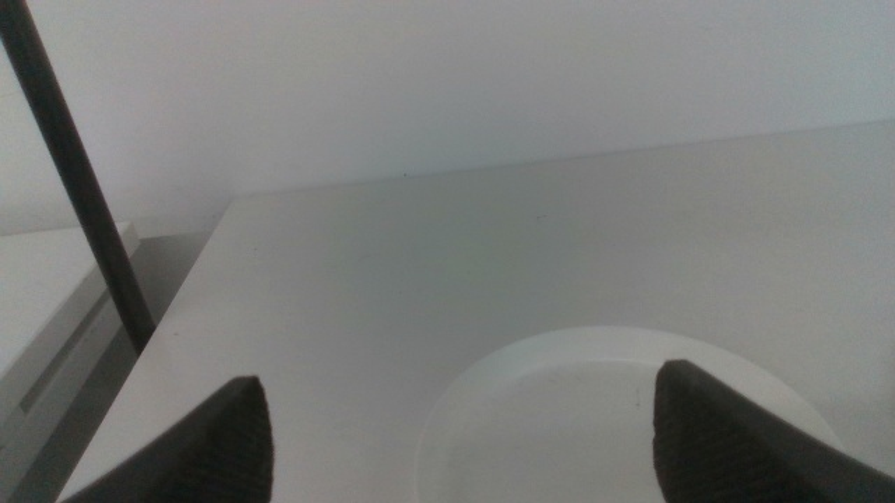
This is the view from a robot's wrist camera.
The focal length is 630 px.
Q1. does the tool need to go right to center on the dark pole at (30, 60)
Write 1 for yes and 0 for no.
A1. 0

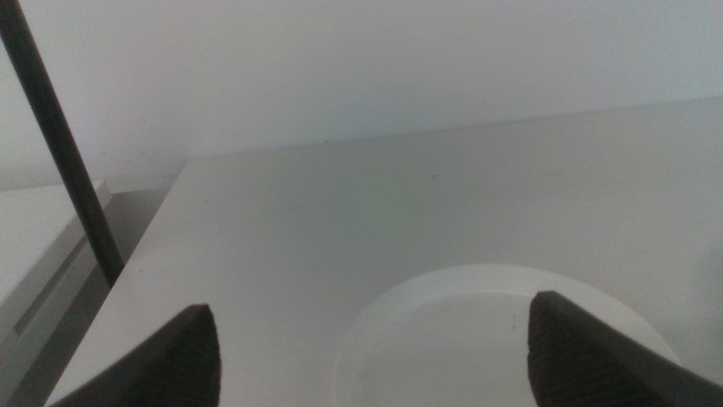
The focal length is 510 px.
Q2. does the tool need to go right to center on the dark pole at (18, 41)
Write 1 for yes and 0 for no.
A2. 0

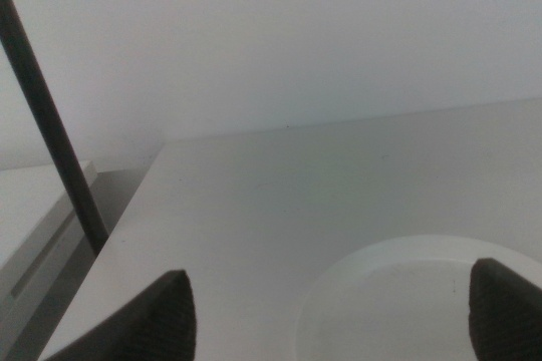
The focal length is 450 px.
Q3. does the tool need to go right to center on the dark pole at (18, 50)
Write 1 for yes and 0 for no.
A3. 0

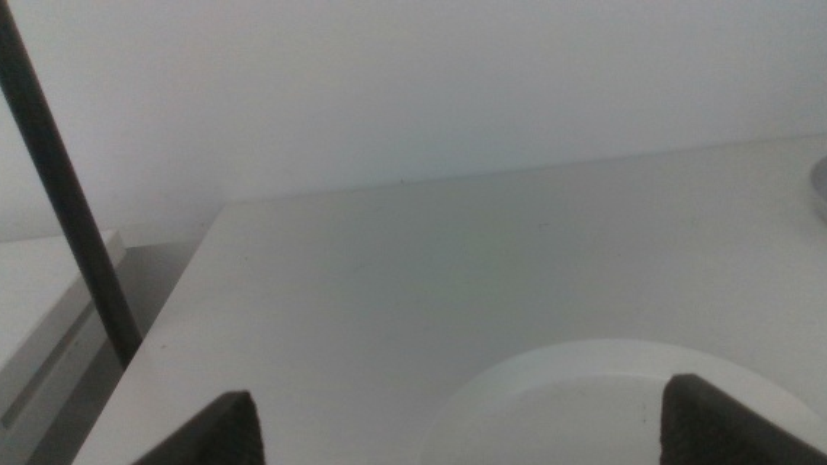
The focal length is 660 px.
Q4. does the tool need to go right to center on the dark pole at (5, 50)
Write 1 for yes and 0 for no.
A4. 0

